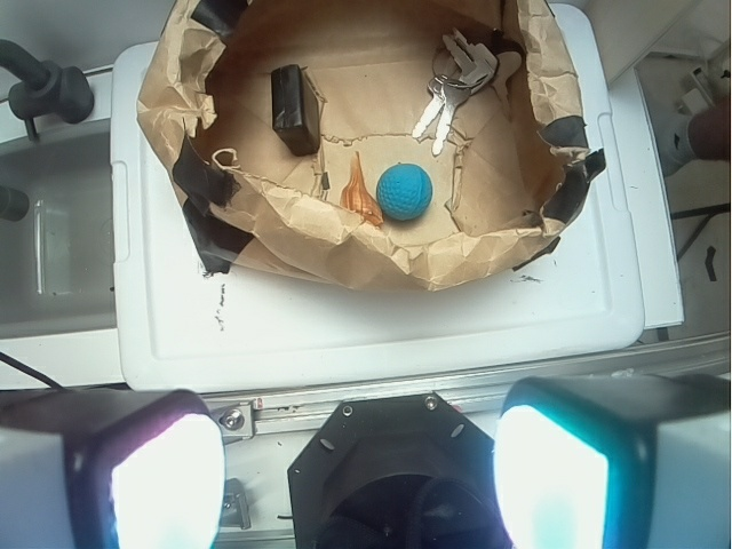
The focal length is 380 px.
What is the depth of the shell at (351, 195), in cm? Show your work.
True span ~ 2.2 cm
Endpoints: (339, 200), (367, 189)
Apparent span = sqrt((367 - 339)**2 + (200 - 189)**2) = 30 px
Distance from the camera = focal length * true span / apparent span = 380 * 2.2 / 30 = 27.9 cm
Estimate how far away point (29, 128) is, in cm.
30.5
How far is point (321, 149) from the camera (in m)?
0.302
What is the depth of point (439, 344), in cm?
28.8
